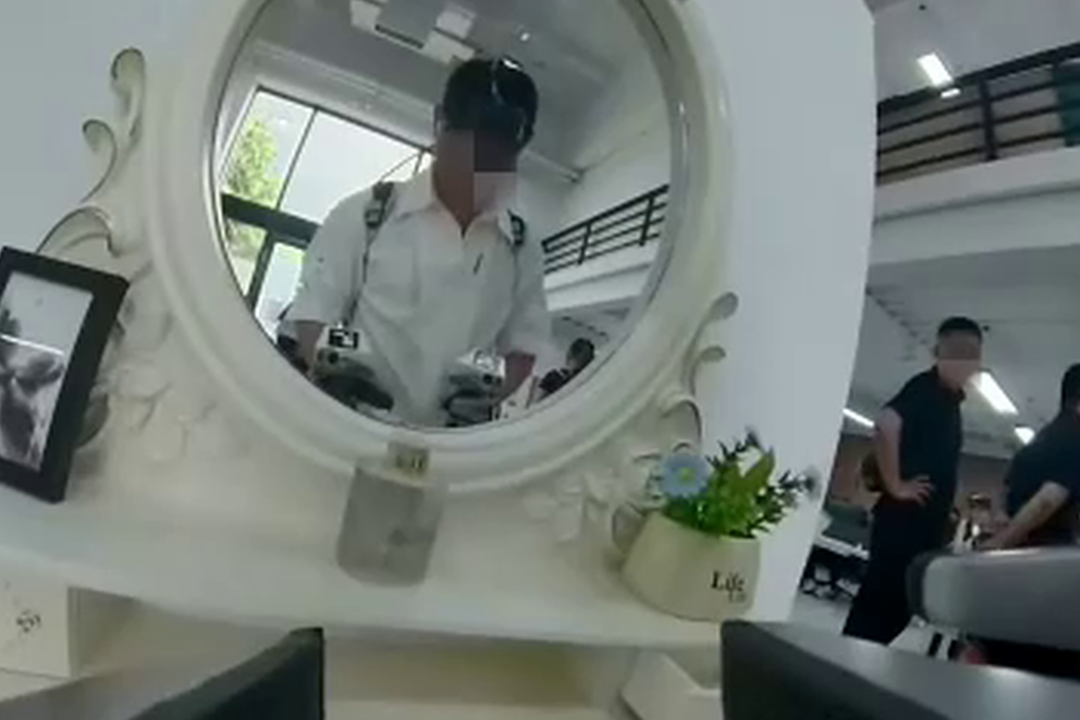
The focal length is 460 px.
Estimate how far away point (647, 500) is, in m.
0.443
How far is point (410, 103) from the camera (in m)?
0.389
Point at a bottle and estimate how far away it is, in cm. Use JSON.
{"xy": [389, 533], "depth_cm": 29.1}
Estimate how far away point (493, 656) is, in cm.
39.4
